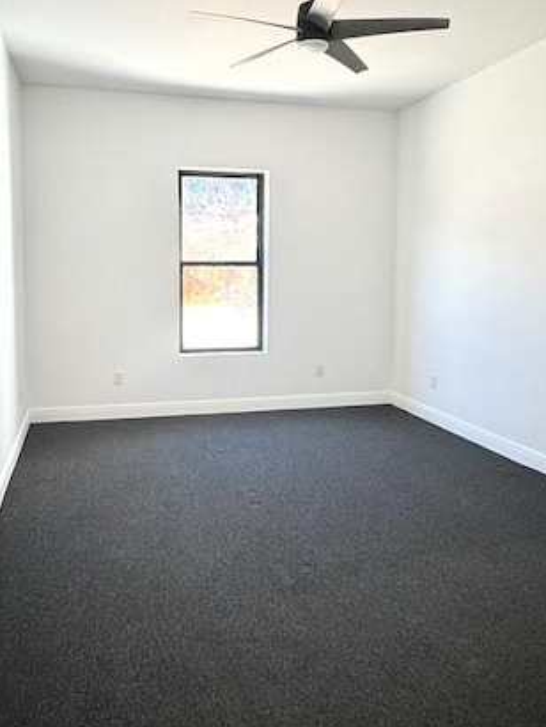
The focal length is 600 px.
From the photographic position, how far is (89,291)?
16.1ft

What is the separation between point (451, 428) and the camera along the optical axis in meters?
4.93

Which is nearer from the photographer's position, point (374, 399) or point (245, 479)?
point (245, 479)

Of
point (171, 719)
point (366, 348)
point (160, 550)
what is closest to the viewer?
point (171, 719)

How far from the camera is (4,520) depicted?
10.0ft

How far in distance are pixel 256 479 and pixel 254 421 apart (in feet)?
4.44

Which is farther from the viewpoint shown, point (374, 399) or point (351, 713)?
point (374, 399)

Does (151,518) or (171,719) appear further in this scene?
(151,518)

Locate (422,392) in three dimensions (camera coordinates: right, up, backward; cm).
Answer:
(130, -23, -533)

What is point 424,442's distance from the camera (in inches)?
182

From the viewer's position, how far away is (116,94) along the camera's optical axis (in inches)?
185

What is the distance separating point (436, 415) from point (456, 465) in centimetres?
102

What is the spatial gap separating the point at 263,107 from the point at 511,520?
3.79 meters

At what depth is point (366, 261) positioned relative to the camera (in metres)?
5.59

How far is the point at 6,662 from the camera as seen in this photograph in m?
2.01

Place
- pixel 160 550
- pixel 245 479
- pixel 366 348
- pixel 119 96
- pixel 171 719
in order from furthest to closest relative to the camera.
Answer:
pixel 366 348, pixel 119 96, pixel 245 479, pixel 160 550, pixel 171 719

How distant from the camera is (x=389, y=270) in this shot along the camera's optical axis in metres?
5.67

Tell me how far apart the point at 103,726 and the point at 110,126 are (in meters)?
4.31

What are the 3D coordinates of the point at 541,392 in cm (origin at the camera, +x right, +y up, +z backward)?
(172, -17, -398)

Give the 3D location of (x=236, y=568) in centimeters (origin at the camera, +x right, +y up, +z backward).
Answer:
(-17, -89, -269)

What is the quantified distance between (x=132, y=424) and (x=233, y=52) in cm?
294

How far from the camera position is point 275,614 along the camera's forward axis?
7.75 feet

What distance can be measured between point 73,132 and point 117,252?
1.03 m
